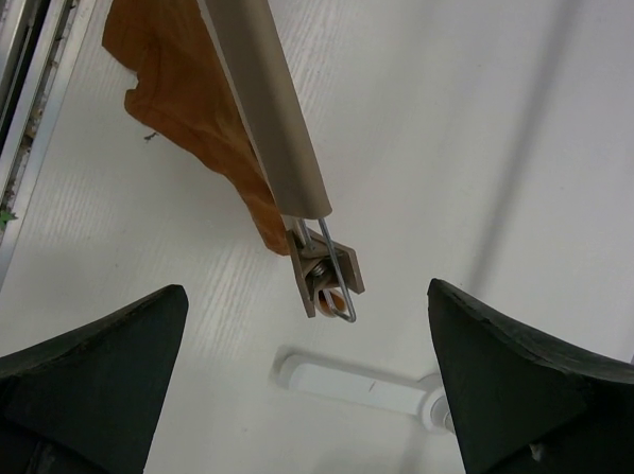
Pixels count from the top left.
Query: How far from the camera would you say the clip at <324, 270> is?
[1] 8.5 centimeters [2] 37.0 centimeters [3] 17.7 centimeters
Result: 3
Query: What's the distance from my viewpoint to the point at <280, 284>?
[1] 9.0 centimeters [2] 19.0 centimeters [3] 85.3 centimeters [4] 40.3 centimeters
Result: 4
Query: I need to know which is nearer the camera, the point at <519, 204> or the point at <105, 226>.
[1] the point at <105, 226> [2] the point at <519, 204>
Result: 1
